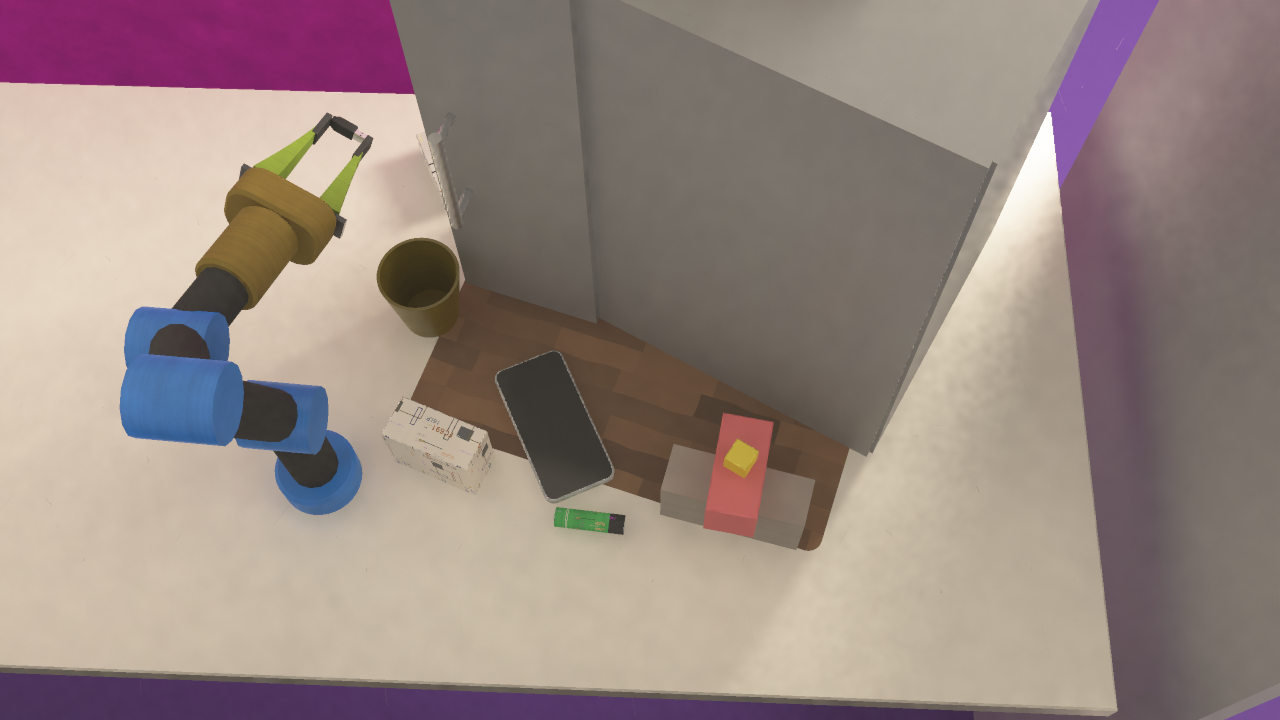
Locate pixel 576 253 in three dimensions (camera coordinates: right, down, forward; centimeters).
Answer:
(-5.8, -9.7, 118.3)

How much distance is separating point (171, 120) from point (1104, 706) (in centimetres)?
110.8

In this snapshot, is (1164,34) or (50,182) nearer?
(1164,34)

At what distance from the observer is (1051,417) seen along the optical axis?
1259mm

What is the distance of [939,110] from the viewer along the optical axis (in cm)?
81.2

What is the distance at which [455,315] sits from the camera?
128.9 cm

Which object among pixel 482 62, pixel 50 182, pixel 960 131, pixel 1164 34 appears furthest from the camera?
pixel 50 182

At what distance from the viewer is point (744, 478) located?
3.617 ft

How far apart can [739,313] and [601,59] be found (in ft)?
0.976

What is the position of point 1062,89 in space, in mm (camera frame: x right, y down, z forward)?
(769, -493, 2374)

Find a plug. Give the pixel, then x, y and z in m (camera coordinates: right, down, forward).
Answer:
[347,129], at (-0.273, -0.215, 1.218)

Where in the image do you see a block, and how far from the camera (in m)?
(740, 458), 1.089 m

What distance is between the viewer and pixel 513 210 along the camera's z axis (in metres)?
1.152

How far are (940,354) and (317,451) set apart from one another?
605 millimetres

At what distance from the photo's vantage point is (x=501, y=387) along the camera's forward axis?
4.159ft

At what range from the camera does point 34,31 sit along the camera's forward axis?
1.836 metres

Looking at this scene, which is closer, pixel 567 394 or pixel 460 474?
pixel 460 474

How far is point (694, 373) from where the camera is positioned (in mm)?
1281

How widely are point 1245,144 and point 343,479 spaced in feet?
2.716
